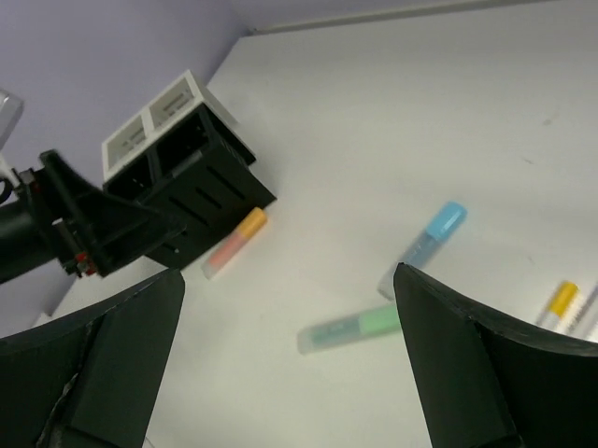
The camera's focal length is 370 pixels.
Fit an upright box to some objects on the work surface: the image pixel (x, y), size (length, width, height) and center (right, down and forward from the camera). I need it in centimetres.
- orange capped tube: [257, 217]; [11.9, 2.1, 1.7]; [-8.9, 2.7, 50.6] cm

